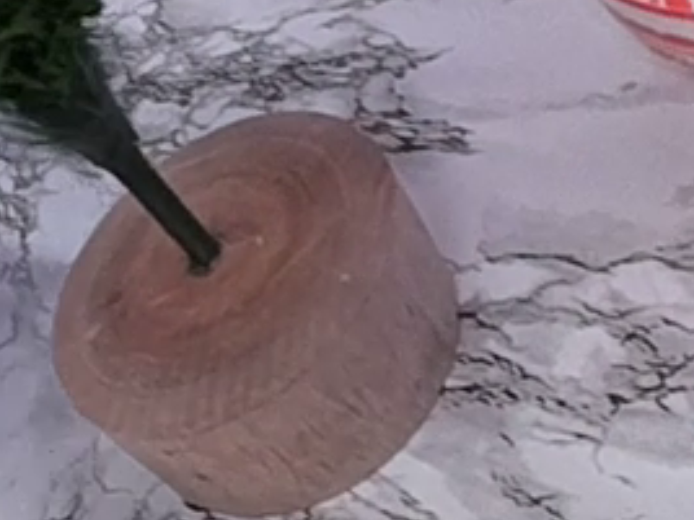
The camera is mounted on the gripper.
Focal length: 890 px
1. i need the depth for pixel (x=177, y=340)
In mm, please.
223
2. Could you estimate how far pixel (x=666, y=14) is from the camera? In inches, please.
8.0
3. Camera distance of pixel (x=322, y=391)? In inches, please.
8.1
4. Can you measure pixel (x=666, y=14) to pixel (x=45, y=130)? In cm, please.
14.9
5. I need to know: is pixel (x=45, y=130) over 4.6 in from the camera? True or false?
True.
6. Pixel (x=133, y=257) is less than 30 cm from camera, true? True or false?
True.
